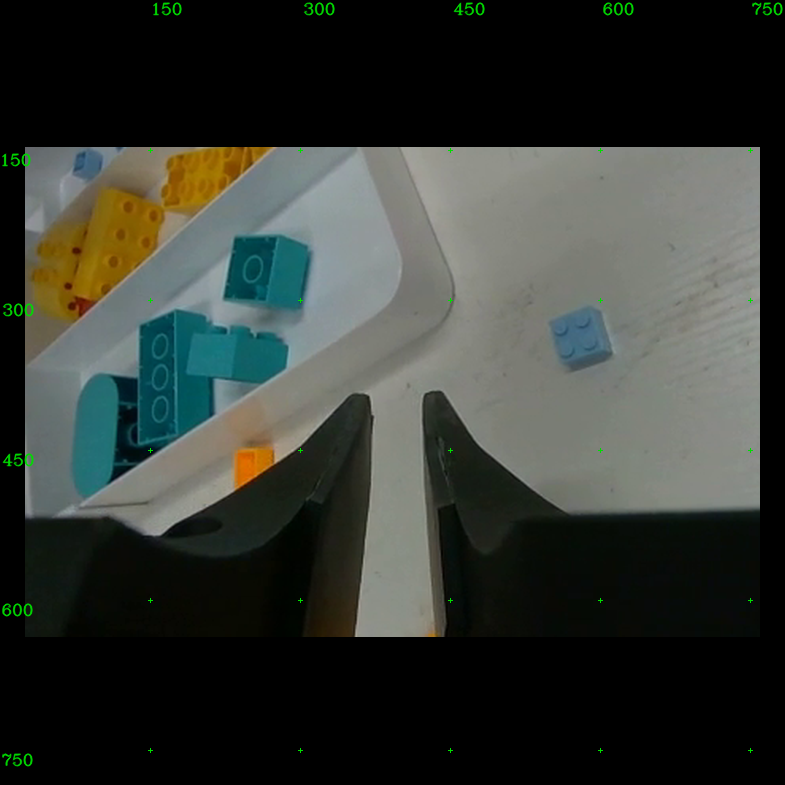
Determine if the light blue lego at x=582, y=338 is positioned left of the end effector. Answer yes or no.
no
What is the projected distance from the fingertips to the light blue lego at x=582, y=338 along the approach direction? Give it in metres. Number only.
0.049
